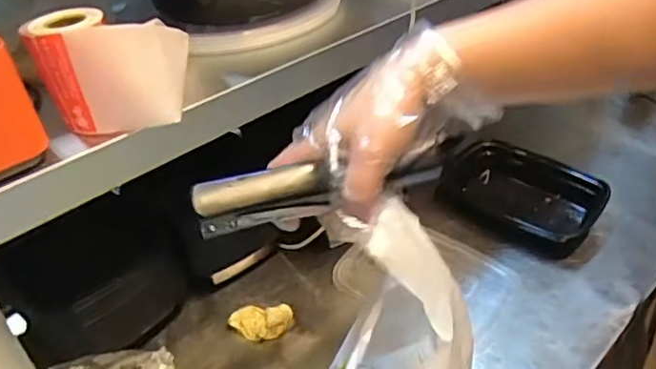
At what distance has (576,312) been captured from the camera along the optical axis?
0.634 meters

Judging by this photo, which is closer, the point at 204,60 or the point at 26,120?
the point at 26,120

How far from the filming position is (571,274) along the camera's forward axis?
2.207ft

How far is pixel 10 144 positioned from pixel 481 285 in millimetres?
483

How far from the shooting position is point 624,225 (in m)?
0.716

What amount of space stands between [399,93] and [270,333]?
0.382m

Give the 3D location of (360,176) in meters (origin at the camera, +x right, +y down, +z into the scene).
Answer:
(0.021, -0.005, 0.359)

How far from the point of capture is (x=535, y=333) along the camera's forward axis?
61.7 centimetres

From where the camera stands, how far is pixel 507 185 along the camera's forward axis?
794mm

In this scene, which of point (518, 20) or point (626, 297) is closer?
point (518, 20)

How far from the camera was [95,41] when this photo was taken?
1.466ft

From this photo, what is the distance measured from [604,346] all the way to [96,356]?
0.513 meters

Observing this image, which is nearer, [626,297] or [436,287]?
[436,287]

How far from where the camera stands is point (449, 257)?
71.0 centimetres

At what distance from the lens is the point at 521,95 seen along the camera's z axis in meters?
0.396

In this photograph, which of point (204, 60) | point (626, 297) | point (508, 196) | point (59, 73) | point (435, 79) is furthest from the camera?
point (508, 196)

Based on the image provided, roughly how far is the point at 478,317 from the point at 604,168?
0.356 m

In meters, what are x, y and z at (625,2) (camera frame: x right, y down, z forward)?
(0.204, -0.124, 0.366)

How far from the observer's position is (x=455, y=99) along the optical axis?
364 mm

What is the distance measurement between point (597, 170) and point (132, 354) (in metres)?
0.658

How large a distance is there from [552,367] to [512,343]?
0.046 metres

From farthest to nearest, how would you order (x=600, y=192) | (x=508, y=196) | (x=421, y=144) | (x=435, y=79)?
(x=508, y=196)
(x=600, y=192)
(x=421, y=144)
(x=435, y=79)

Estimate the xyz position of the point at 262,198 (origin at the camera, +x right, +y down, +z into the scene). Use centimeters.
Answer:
(-3.9, 0.8, 36.7)
